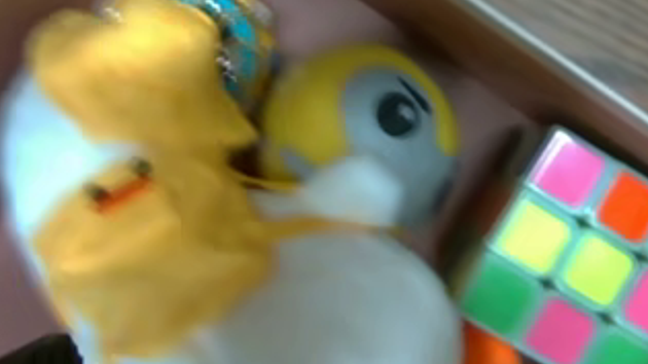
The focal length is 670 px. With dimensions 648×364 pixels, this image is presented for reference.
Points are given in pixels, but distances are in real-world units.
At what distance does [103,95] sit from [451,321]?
3.61 inches

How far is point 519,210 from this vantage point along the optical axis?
170 millimetres

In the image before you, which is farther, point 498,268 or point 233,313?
point 498,268

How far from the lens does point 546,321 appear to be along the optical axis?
17.0cm

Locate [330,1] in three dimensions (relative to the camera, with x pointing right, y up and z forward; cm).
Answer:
(0.2, 6.1, 22.5)

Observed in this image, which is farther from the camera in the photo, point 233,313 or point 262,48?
point 262,48

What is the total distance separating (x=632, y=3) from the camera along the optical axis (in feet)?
0.713

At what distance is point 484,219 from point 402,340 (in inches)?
2.39

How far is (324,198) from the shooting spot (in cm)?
16.0

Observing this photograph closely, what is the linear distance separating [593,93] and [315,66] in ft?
0.249

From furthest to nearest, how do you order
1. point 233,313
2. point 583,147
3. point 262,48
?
point 262,48, point 583,147, point 233,313

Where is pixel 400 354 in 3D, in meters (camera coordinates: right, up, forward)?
(0.016, -0.036, 0.142)

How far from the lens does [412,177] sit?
17.5 centimetres

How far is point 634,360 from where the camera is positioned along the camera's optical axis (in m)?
0.168

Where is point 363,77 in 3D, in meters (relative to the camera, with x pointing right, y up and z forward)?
(0.011, 0.028, 0.177)

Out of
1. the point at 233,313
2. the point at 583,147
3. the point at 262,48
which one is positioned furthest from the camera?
the point at 262,48

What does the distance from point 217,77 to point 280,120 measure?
25 mm

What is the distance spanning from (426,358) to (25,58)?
0.128 m

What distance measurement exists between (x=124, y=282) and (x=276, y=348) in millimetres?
33

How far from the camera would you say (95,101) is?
0.151 metres

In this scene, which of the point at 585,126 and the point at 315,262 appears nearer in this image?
the point at 315,262

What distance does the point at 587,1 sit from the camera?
21.9 cm

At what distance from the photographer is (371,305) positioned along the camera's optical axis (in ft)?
0.470
